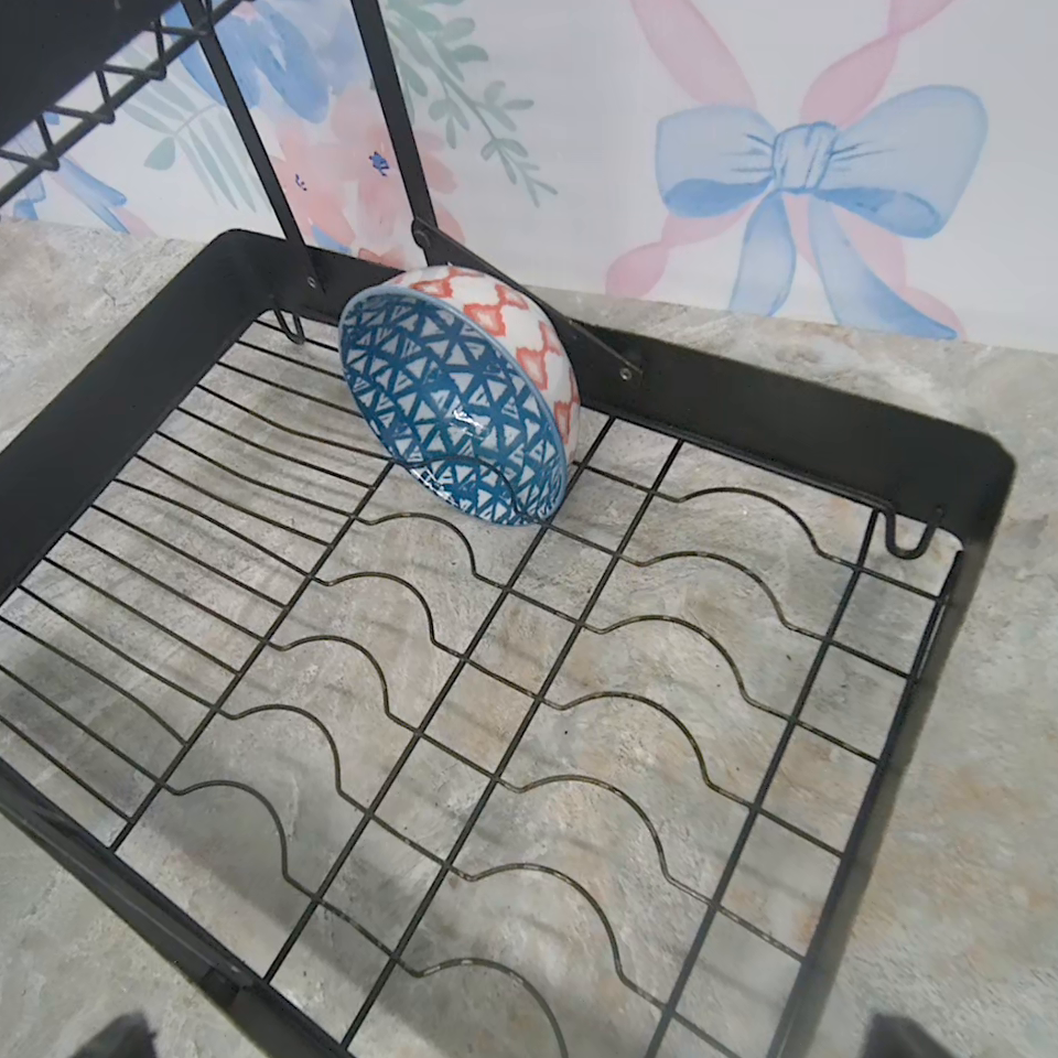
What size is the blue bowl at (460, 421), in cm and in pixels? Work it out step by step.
Physical size ≈ 11.5 cm
Edges: (412, 270), (528, 526)
Size in the image = √((528 - 412)² + (526 - 270)²) = 281 px
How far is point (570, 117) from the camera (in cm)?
37.2
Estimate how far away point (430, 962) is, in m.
0.279
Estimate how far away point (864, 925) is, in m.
0.261
